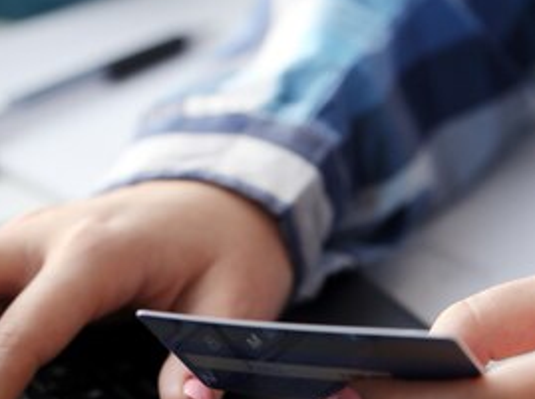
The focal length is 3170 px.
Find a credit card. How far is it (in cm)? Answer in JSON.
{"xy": [305, 354], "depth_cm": 75.7}
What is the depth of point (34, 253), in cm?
91.4
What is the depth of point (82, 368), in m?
0.90
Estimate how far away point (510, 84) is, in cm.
105.7
